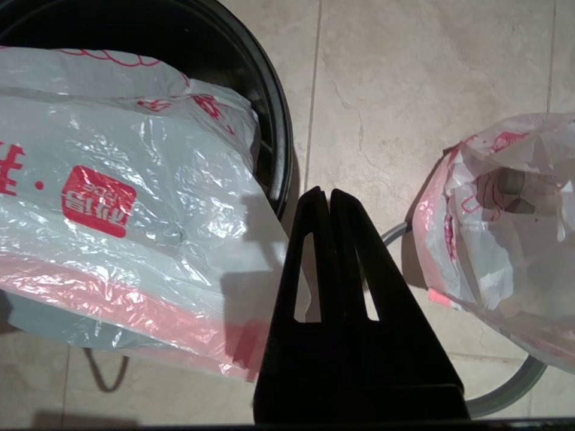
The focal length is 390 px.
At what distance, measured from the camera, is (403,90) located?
49.8cm

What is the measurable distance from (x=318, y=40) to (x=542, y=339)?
425mm

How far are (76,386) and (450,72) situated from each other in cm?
65.5

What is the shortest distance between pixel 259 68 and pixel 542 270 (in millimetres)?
278

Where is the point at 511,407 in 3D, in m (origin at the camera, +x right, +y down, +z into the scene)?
(0.282, 0.242, 0.473)

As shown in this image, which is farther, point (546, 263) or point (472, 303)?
point (472, 303)

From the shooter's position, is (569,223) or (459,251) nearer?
(569,223)

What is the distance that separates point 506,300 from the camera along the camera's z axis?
0.346 metres

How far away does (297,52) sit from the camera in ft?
1.667

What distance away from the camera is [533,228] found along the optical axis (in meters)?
0.397

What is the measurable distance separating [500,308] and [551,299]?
0.207 feet

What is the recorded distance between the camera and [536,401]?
1.544 ft

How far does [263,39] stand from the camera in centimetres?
51.3

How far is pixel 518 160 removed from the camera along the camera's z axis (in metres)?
0.327

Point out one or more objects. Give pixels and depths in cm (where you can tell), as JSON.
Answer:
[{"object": "grey hoop", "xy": [505, 392]}, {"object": "smooth new bag", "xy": [95, 197]}, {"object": "black bin", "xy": [273, 113], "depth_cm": 25.6}, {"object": "lumpy full trash bag", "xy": [563, 240], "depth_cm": 26.6}]

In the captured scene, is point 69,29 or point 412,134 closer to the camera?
point 69,29

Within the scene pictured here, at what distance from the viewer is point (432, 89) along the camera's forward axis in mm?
496

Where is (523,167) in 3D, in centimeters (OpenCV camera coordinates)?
(20.4, -4.2, 32.6)
